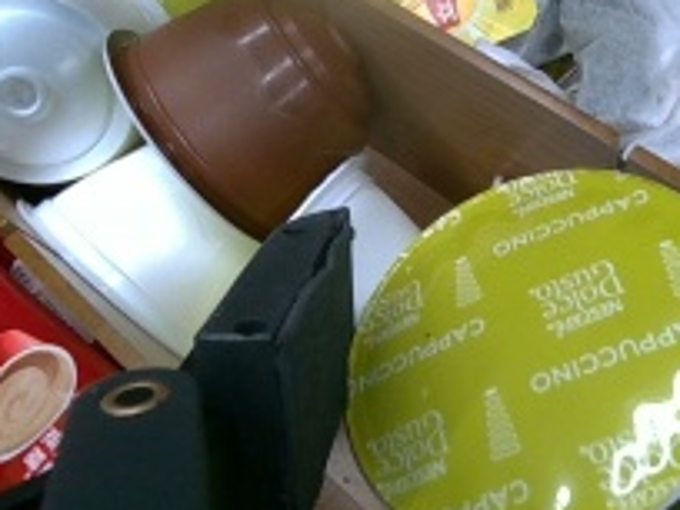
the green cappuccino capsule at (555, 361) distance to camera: 0.072 m.
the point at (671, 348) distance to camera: 0.069 m.
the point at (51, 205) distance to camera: 0.146 m.
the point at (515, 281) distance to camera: 0.079 m.
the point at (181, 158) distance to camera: 0.127 m.
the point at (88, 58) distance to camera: 0.142 m.
